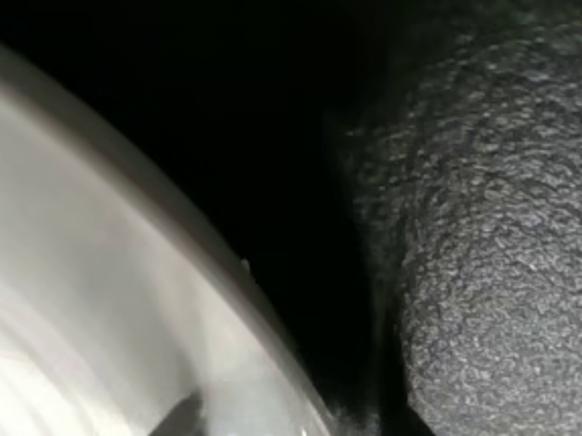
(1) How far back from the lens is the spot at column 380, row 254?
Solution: 85 millimeters.
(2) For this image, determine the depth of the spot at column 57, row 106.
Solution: The depth is 71 millimeters.
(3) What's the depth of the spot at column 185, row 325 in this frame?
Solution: Somewhere near 82 millimeters.
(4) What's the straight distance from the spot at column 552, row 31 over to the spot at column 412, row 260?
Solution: About 32 millimeters.
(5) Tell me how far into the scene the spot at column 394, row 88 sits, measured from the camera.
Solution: It's about 74 millimeters away.
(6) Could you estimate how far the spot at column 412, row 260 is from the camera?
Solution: Roughly 85 millimeters from the viewpoint.
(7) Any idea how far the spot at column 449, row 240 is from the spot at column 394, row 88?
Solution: Around 21 millimeters, point to point.
